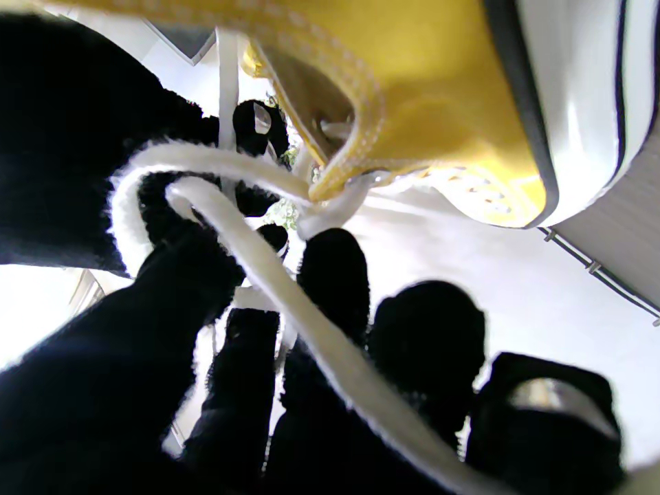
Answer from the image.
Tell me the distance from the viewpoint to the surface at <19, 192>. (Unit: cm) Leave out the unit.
12
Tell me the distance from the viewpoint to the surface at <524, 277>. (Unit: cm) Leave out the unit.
40
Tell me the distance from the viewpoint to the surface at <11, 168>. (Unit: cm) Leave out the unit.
12
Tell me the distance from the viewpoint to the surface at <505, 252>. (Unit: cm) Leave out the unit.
41
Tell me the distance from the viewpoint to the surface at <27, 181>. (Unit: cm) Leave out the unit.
12
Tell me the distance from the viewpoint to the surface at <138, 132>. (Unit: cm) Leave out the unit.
14
